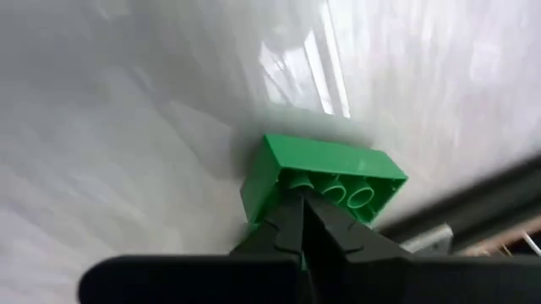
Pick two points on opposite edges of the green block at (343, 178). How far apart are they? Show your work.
Actual size: about 6.9 cm
Edge pixels: (244, 182), (407, 176)
Size in pixels = sqrt((407 - 244)^2 + (182 - 176)^2) = 163 px
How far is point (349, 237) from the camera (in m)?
0.064
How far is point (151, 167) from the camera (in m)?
0.104
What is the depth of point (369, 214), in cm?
12.7
